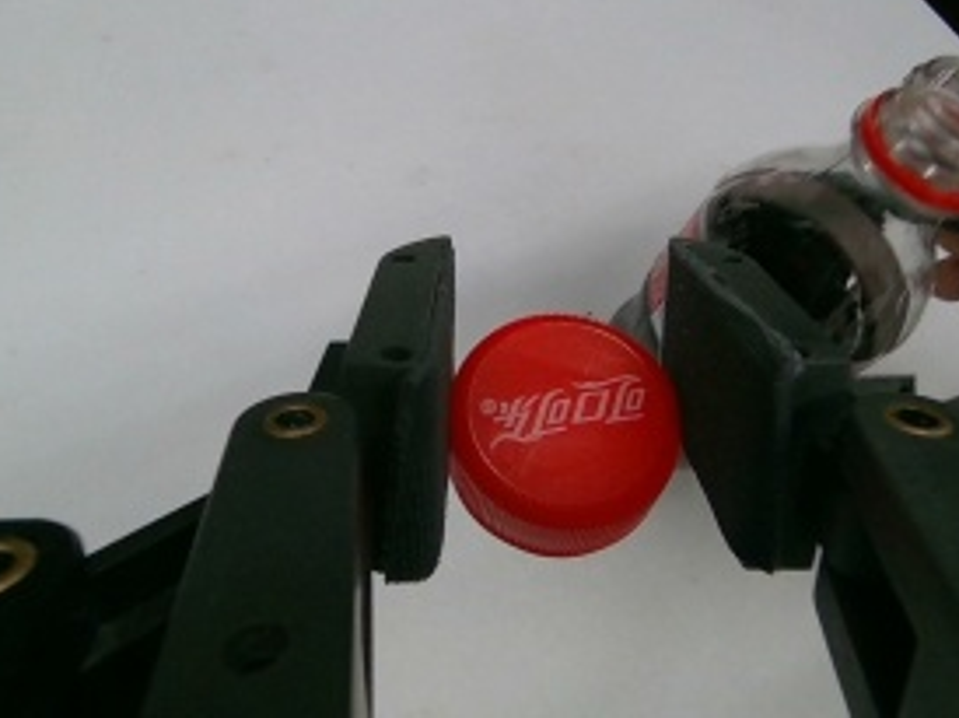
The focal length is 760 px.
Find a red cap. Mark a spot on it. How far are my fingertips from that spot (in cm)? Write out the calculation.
Where the fingertips would meet: pixel (575, 311), depth: about 11.2 cm
Red cap: pixel (561, 436), depth: about 9.6 cm
Ahead = object depth - fingertip depth = 9.6 - 11.2 = -1.6 cm
Right of the fingertips: about -0.3 cm
Down from the fingertips: about 1.5 cm
Total distance = sqrt(ahead^2 + right^2 + down^2) = sqrt((-1.6)^2 + (-0.3)^2 + 1.5^2) = 2.2 cm
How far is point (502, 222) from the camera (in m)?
0.316
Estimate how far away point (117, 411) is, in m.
0.244
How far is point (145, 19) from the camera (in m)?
0.310
